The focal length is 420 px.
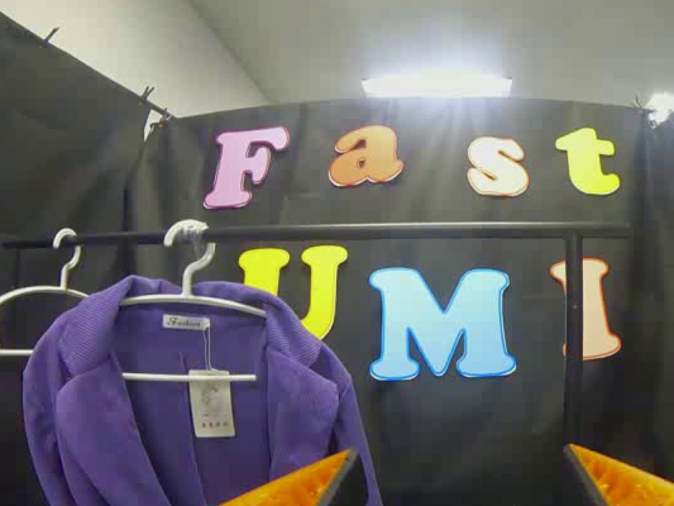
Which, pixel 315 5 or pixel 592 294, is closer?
pixel 592 294

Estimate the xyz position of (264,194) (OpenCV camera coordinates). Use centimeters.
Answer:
(-23.5, -20.7, 126.5)

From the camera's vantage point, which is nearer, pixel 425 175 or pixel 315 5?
pixel 425 175

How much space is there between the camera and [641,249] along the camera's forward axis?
893mm

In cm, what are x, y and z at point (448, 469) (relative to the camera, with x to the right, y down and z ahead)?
(24.3, 62.7, 86.8)

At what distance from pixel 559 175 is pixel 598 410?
78.2 centimetres

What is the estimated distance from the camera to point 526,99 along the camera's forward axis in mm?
1161

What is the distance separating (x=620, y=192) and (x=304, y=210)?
37.23 inches

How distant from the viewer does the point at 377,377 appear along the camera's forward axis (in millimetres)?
975

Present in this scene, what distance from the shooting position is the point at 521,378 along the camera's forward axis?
0.885m

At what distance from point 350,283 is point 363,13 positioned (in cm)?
200.2

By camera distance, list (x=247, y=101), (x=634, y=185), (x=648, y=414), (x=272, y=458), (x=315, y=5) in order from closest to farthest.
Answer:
(x=272, y=458) < (x=648, y=414) < (x=634, y=185) < (x=315, y=5) < (x=247, y=101)

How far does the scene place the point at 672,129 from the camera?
0.815m

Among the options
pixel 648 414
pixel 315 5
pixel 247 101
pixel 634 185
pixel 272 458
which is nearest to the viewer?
pixel 272 458

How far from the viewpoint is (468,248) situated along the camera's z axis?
1019mm

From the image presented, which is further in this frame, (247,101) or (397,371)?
(247,101)

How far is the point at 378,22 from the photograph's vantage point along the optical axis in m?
2.146

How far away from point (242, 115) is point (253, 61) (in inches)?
64.66

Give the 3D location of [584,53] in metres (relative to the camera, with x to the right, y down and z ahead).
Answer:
(1.481, -1.540, 1.992)

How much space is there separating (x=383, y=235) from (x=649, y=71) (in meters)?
2.886

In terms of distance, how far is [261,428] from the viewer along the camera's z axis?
0.446m

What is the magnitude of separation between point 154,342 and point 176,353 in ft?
0.099

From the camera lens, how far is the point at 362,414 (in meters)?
0.958
